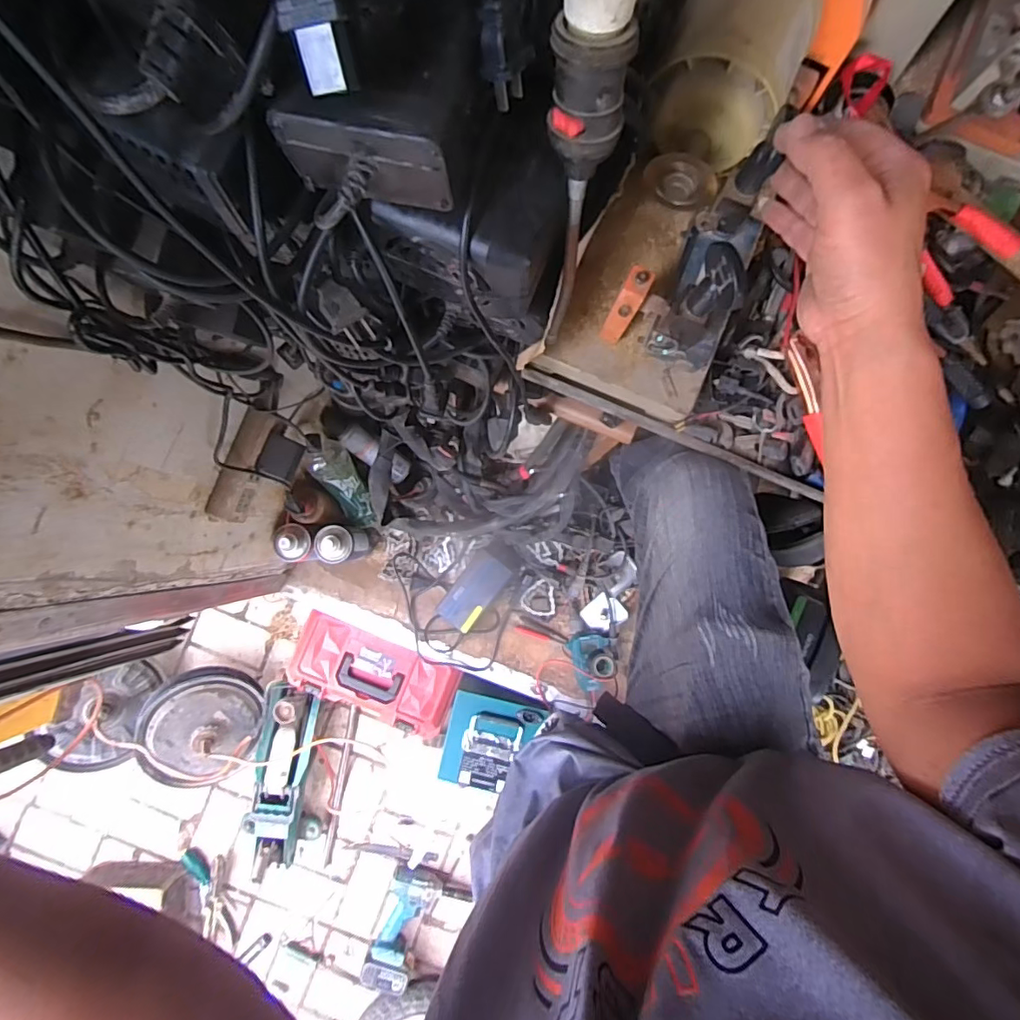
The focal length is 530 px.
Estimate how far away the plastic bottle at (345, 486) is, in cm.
93.5
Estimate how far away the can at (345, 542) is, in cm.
96.5
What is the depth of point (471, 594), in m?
0.98
